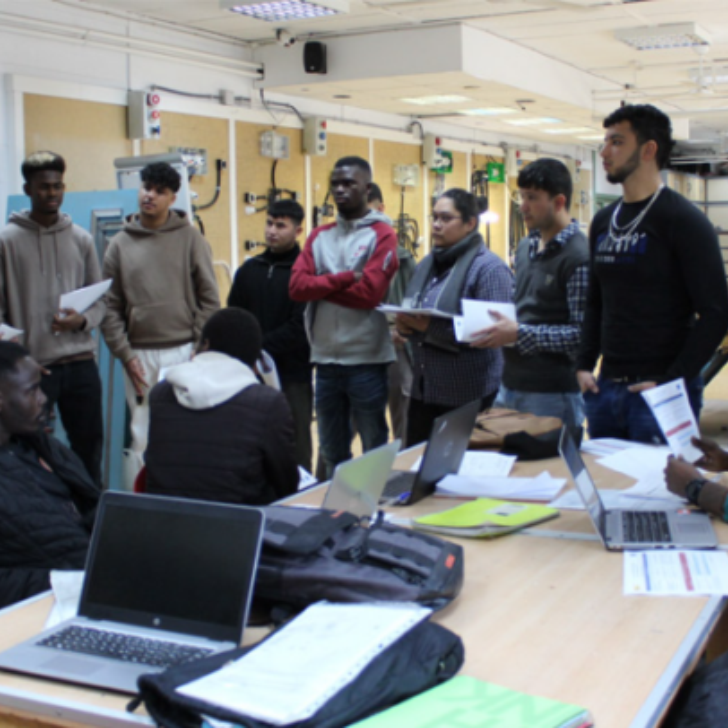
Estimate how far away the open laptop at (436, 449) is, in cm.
281.2
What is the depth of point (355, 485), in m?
2.396
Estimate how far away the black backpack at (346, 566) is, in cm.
191.1
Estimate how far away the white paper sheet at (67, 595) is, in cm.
201.6
